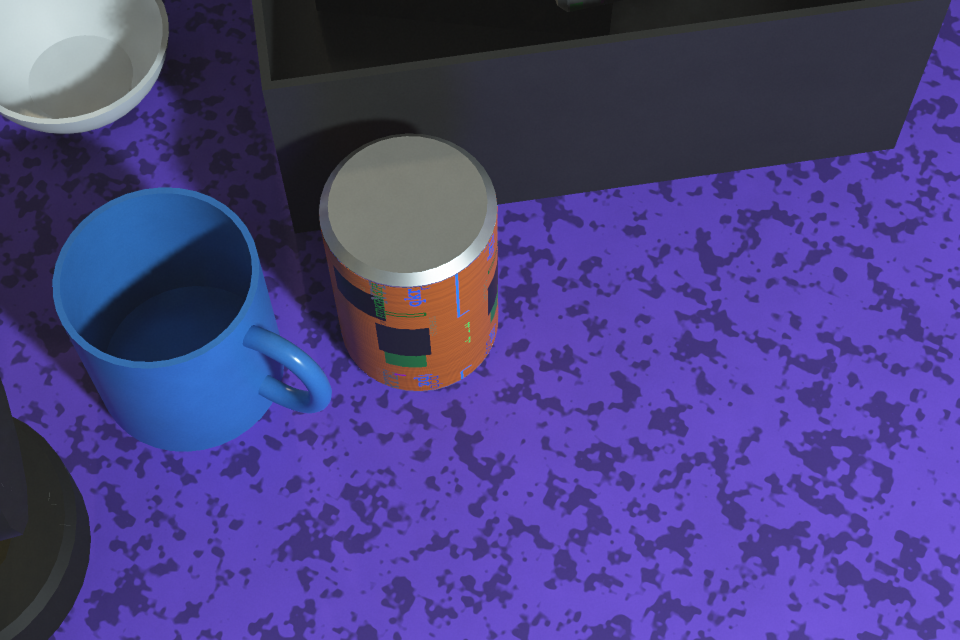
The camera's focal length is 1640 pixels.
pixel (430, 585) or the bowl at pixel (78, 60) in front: pixel (430, 585)
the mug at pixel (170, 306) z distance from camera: 77.5 centimetres
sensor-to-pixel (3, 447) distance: 62.9 centimetres
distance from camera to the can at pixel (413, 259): 66.3 centimetres
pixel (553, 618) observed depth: 70.7 centimetres
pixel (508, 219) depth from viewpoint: 79.9 centimetres
